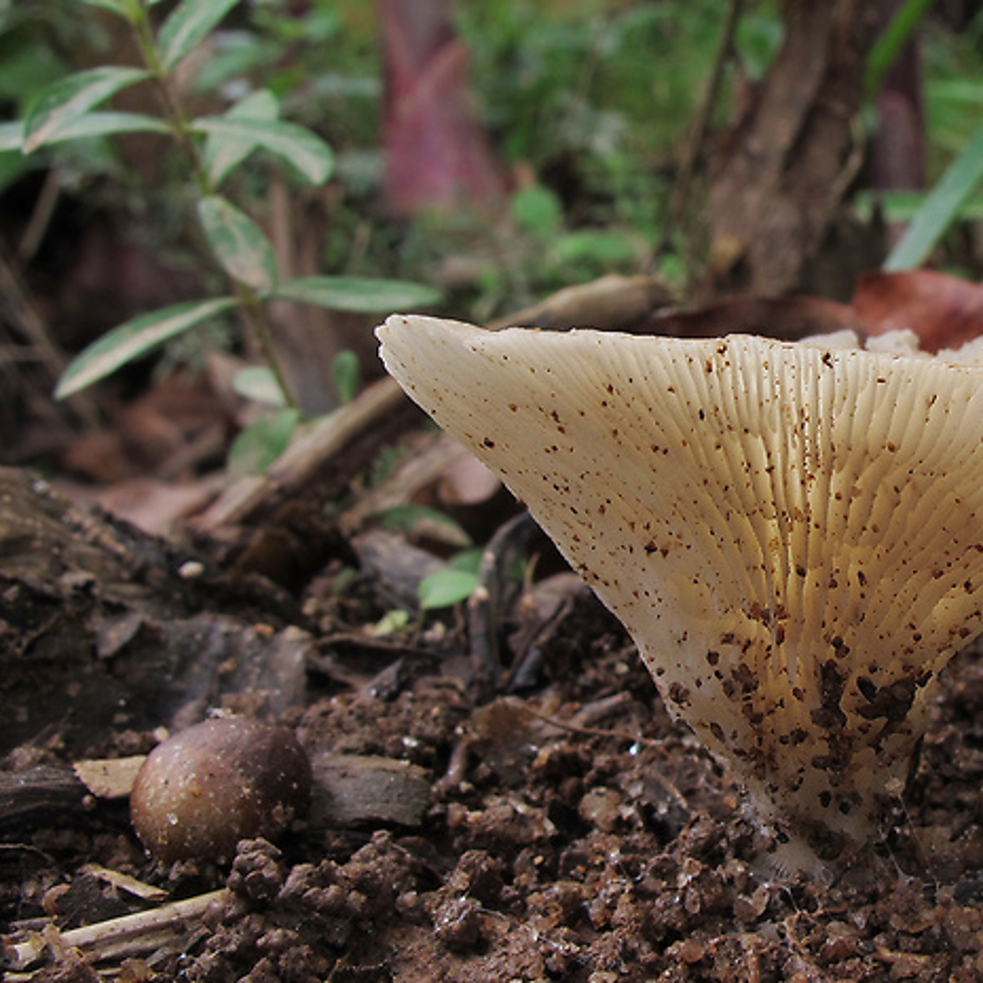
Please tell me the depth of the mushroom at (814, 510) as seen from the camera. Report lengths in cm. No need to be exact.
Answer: Around 17 cm.
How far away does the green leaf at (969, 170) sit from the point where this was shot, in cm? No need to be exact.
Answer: Around 29 cm.
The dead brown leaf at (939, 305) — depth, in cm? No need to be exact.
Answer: Around 25 cm.
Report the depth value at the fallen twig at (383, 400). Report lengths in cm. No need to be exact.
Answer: Around 25 cm.
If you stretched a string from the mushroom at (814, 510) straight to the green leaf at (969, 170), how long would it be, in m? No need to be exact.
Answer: Around 0.13 m.
